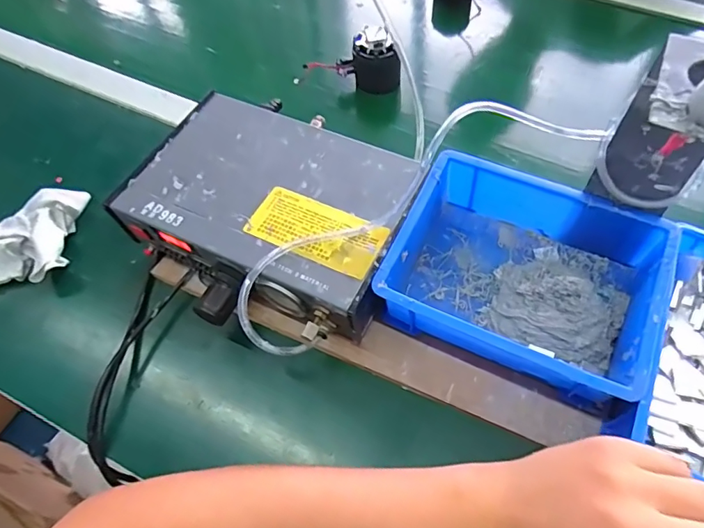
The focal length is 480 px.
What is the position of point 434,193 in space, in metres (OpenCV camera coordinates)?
(0.068, -0.058, 0.387)

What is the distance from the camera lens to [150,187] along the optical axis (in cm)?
41.7

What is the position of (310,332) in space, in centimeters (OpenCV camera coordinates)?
(-2.9, 5.0, 35.3)

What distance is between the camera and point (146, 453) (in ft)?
1.267

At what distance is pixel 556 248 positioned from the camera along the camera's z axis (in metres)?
0.409

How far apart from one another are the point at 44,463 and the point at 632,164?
1.249 metres

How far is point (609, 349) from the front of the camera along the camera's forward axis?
35.7cm

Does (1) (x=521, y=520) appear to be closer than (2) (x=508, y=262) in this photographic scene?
Yes

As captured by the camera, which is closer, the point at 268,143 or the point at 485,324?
the point at 485,324

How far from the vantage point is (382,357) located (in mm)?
385

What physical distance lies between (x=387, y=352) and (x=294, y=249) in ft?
0.370

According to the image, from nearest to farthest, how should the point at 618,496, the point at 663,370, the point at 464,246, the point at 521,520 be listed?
1. the point at 618,496
2. the point at 521,520
3. the point at 663,370
4. the point at 464,246

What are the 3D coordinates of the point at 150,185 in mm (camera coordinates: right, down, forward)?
(-168, -66, 418)

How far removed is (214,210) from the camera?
0.400 meters

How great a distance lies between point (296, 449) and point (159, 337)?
16.4cm

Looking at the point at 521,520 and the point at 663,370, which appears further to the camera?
the point at 663,370

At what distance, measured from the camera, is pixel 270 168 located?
0.415m

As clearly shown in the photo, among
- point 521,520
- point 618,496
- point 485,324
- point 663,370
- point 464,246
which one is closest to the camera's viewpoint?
point 618,496

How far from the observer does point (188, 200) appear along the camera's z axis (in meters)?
0.409

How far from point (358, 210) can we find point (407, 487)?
20.7 centimetres

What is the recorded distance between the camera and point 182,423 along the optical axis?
0.388 m

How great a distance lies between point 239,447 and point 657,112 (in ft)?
1.161

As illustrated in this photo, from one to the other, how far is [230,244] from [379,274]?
0.119 metres
